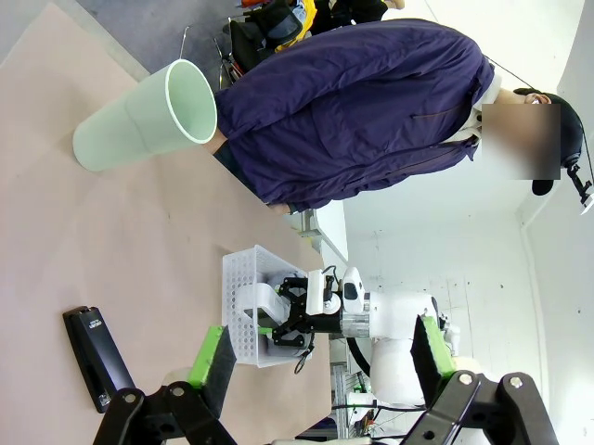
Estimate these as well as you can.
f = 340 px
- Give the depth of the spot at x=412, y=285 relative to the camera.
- 3444 millimeters.
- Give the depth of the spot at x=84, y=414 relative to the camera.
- 272 millimeters.
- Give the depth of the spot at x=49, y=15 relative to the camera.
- 270 millimeters.
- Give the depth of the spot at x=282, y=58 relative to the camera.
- 579 millimeters.
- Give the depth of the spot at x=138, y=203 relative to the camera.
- 424 millimeters.
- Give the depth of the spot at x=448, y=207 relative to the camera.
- 3293 millimeters.
